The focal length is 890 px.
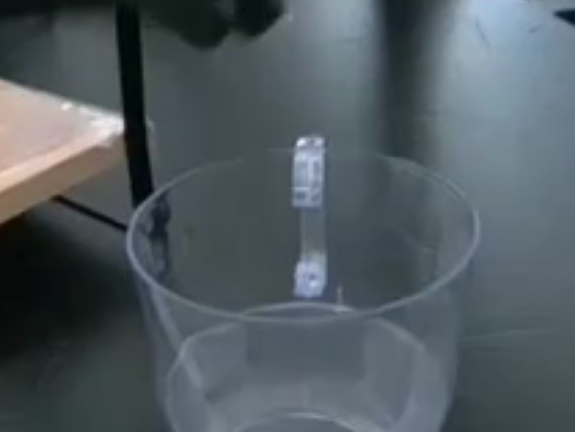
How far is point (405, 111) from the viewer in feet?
1.521

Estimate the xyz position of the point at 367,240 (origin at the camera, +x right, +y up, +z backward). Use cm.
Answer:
(1.8, -0.7, -23.3)

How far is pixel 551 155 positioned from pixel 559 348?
0.135m

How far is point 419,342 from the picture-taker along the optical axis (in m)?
0.187

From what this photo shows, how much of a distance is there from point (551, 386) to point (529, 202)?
0.112 meters

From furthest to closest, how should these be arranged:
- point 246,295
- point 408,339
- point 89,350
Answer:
point 89,350 → point 246,295 → point 408,339

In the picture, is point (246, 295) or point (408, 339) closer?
point (408, 339)

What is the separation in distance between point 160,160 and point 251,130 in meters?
0.049

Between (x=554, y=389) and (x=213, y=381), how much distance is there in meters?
0.136

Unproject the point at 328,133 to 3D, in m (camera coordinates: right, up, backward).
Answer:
(0.016, 0.038, -0.445)

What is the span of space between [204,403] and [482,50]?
1.242 ft

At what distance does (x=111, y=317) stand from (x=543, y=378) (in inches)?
5.57

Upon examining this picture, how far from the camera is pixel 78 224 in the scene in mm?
377

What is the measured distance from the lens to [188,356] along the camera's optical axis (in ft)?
0.600

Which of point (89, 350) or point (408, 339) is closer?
point (408, 339)

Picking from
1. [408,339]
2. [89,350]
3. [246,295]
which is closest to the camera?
[408,339]

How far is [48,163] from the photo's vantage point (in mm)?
330

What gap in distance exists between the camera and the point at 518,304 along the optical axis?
0.321 meters

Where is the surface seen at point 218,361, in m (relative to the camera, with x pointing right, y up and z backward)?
(-0.014, -0.029, -0.180)

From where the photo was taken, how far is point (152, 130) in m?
0.453

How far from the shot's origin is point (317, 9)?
61.0 cm

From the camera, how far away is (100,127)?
35.4 centimetres
